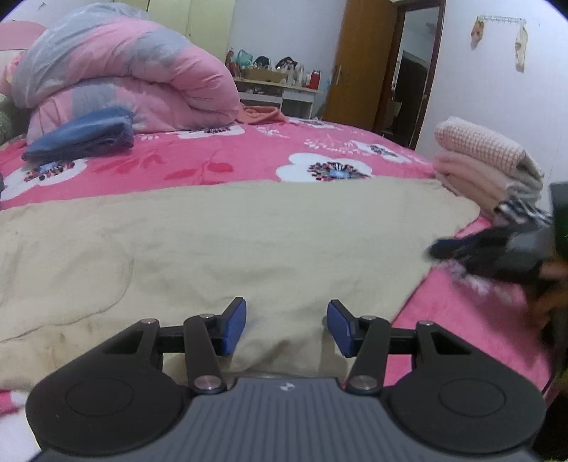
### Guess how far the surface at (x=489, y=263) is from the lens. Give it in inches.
7

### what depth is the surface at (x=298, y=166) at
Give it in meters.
0.52

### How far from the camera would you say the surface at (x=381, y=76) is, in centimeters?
229

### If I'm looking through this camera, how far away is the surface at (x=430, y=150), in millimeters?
1863

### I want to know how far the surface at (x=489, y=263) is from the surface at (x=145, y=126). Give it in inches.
30

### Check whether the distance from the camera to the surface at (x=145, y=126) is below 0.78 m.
Yes.

